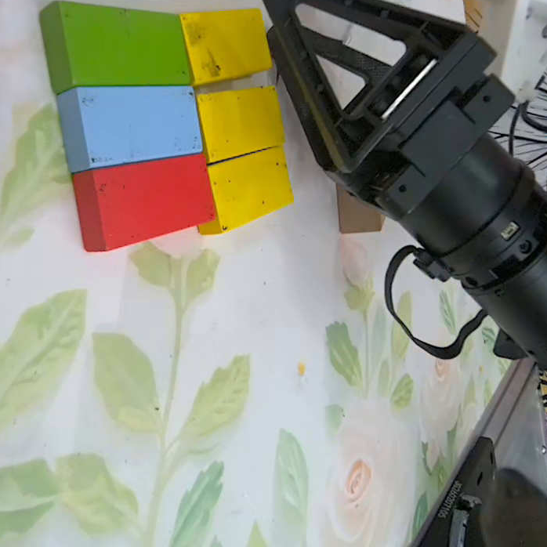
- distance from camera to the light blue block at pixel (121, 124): 20.9 centimetres
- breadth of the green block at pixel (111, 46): 2.9 centimetres
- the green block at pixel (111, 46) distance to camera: 20.8 centimetres
